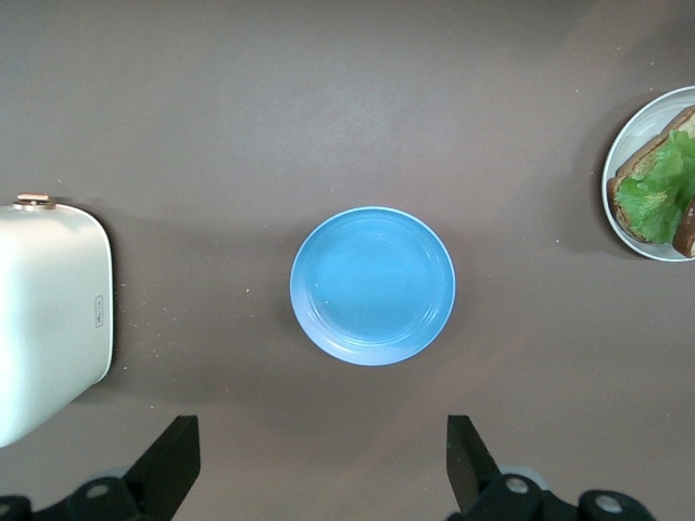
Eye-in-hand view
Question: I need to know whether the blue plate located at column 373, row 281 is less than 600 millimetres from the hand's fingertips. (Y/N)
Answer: Y

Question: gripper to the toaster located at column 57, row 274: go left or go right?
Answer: left

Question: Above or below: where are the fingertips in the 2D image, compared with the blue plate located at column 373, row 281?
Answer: below

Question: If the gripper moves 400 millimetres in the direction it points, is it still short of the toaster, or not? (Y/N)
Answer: N

